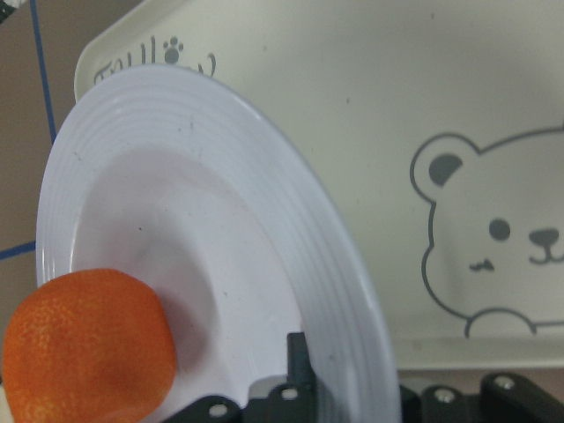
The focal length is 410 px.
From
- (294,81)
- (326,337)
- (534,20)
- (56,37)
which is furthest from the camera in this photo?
(56,37)

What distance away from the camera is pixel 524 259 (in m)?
0.191

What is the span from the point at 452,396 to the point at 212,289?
0.340 ft

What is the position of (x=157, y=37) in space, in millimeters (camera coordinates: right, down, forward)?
(-94, -130, 305)

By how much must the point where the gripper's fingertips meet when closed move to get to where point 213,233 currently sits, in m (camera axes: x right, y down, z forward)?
(-0.040, -0.049, 0.004)

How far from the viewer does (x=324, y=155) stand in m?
0.240

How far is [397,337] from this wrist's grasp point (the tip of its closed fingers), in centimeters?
8.3

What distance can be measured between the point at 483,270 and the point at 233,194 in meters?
0.136

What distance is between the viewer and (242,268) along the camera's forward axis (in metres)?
0.162

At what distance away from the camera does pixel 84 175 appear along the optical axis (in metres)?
0.186

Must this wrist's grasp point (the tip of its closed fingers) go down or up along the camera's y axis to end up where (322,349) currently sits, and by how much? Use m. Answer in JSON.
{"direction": "up", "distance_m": 0.019}

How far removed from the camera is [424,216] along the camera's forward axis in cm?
21.3

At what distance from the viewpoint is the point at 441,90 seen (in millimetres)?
204

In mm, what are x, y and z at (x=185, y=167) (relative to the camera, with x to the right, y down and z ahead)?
(-35, -16, 147)

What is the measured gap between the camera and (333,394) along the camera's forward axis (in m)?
0.117

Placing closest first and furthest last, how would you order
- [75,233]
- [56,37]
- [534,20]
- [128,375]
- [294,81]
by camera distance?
[128,375] < [534,20] < [75,233] < [294,81] < [56,37]

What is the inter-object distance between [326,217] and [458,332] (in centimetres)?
13.8

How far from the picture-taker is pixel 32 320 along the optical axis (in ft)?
0.499

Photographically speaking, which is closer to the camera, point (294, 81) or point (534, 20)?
point (534, 20)

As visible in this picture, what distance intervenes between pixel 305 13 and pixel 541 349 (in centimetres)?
21.5

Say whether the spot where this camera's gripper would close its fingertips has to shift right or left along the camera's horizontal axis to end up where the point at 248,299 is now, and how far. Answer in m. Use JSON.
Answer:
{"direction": "left", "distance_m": 0.026}

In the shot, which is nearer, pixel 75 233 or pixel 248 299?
pixel 248 299

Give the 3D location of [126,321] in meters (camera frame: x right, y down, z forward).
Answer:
(-0.065, 0.045, 0.170)

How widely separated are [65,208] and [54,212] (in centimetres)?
1.1

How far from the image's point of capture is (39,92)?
0.398 m

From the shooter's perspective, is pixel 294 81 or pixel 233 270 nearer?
pixel 233 270

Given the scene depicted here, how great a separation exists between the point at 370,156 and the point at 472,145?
5.1 cm
